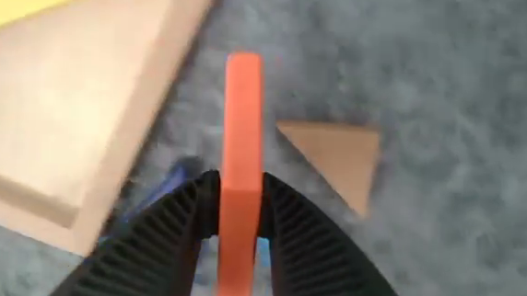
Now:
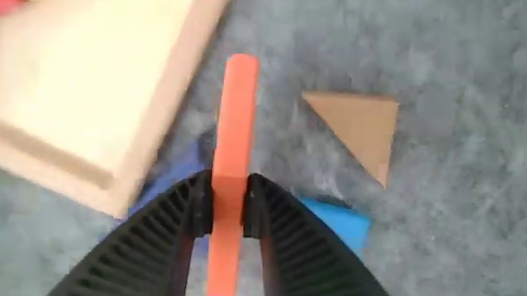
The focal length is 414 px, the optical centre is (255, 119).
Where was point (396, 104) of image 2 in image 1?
[377, 134]
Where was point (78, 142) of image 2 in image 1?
[37, 177]
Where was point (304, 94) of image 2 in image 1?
[279, 124]
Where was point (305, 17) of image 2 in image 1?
[280, 43]
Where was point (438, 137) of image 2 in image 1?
[424, 166]
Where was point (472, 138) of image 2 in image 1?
[460, 166]
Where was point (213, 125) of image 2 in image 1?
[184, 157]
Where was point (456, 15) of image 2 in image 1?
[445, 39]
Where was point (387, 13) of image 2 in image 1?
[370, 37]
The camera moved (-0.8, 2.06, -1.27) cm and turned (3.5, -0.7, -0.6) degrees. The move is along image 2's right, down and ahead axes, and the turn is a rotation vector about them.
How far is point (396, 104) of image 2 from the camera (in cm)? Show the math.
Same point in image 1: (377, 134)
Lens distortion: small
Corrected for the turn = (377, 134) rotated by (-3.5, 0.7, 0.6) degrees = (383, 161)
Disparity in y = 161 - 104 = 57 px
Pixels from centre = 161 - 119 = 42 px
Depth = (focal length · move down - pixels from centre · move ahead) / disparity = (414 · 2.06 - 42 · (-1.27)) / 57 = (852.84 - (-53.34)) / 57 = 906.18 / 57 = 15.9 cm
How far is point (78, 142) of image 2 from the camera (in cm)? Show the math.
Same point in image 1: (37, 177)
Lens distortion: small
Corrected for the turn = (37, 177) rotated by (-3.5, 0.7, 0.6) degrees = (40, 200)
Disparity in y = 200 - 142 = 58 px
Pixels from centre = 200 - 119 = 81 px
Depth = (focal length · move down - pixels from centre · move ahead) / disparity = (414 · 2.06 - 81 · (-1.27)) / 58 = (852.84 - (-102.87)) / 58 = 955.71 / 58 = 16.5 cm
